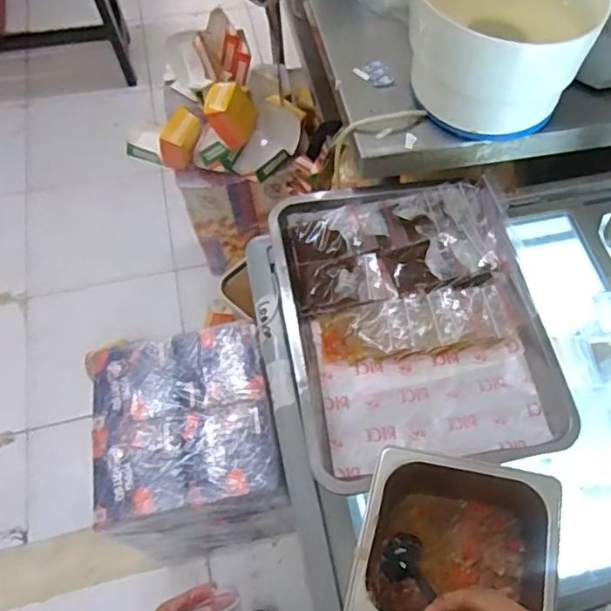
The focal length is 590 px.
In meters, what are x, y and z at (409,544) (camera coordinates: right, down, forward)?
(0.087, 0.200, 0.475)

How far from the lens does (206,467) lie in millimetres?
1093

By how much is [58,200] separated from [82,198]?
7.3cm

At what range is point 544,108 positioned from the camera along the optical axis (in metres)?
0.700

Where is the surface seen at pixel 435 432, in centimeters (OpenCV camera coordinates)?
(14.6, 14.3, 63.9)

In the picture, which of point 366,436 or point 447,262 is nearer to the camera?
point 366,436

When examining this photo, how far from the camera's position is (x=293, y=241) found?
0.761 m

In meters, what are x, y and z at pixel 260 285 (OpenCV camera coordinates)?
(-0.053, -0.024, 0.785)

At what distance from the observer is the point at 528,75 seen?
2.108 feet

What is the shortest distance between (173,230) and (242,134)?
55.8 cm

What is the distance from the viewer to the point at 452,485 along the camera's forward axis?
1.887 feet

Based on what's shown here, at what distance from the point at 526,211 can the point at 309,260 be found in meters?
0.329

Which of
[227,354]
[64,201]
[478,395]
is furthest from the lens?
[64,201]

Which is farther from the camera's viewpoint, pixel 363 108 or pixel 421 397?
pixel 363 108

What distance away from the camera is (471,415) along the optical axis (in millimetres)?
647

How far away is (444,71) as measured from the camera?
2.252 ft

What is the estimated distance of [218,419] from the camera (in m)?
1.148

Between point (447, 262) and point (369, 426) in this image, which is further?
point (447, 262)

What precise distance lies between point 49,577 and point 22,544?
14.1 cm

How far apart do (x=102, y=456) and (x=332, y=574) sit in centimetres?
68.4

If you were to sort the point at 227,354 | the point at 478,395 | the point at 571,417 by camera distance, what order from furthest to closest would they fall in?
the point at 227,354 > the point at 478,395 > the point at 571,417

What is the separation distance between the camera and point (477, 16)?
2.582 feet

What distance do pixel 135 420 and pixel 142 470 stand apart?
0.330 ft
